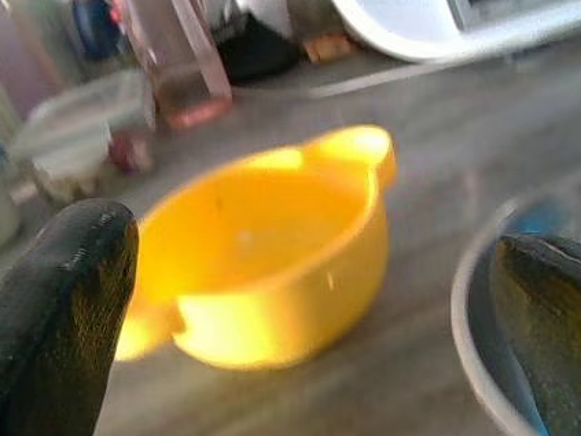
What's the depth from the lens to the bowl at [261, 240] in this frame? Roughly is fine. 26 cm.
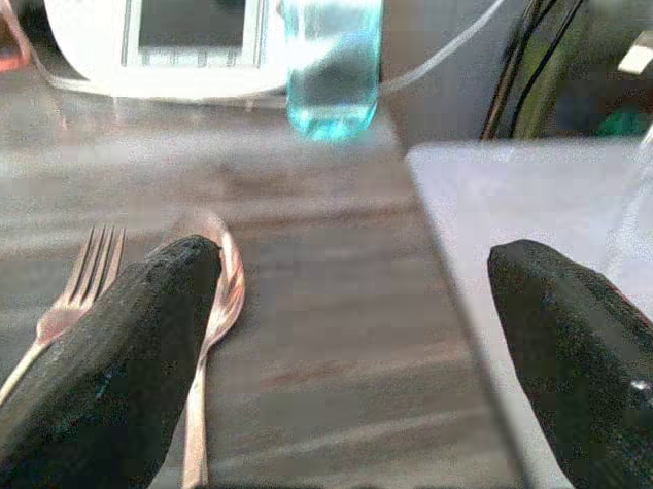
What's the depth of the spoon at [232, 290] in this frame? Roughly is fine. 18 cm.
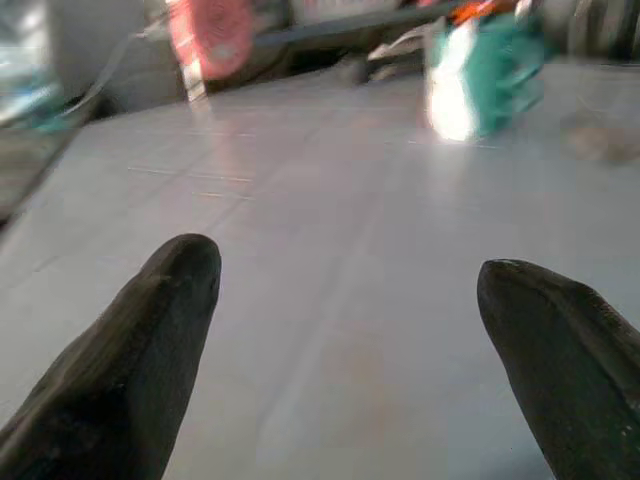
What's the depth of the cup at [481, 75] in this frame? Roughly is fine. 34 cm.
